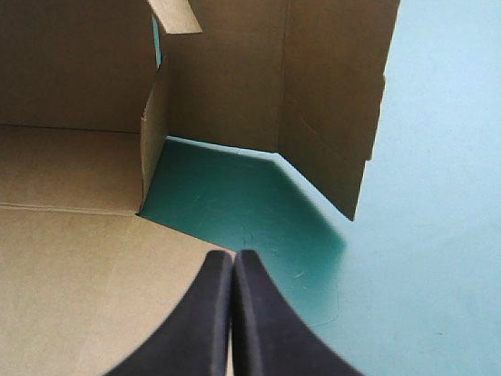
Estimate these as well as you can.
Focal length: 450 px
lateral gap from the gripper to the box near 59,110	left 6.0 inches
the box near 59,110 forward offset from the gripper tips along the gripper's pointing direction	11.5 inches
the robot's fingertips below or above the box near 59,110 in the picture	below
